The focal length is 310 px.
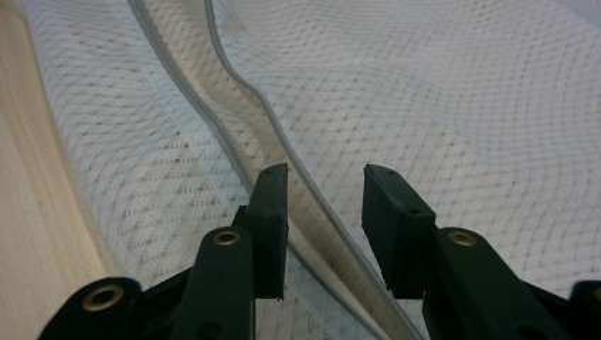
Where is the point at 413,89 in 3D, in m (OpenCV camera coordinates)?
(0.064, -0.045, 0.173)

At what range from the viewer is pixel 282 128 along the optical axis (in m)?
0.137

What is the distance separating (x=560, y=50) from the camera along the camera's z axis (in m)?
0.204

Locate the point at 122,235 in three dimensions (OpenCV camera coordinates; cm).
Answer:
(-6.1, 2.3, 10.5)

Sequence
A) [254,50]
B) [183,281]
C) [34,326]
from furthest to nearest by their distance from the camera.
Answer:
1. [254,50]
2. [34,326]
3. [183,281]

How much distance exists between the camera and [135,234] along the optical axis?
0.342ft

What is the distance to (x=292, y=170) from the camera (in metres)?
0.135

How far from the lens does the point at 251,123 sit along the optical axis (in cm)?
14.5

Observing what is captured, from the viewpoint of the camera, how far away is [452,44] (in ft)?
0.674

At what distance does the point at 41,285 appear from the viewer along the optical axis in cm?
11.5

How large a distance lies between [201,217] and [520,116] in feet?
0.596

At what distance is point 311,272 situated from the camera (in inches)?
4.67

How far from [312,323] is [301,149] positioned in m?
0.069

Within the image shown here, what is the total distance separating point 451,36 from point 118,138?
21.2 cm

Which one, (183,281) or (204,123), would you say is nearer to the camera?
(183,281)

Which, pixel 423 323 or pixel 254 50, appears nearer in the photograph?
pixel 423 323

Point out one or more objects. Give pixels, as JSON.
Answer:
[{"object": "mesh", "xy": [425, 85]}]

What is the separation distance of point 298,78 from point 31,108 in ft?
0.436
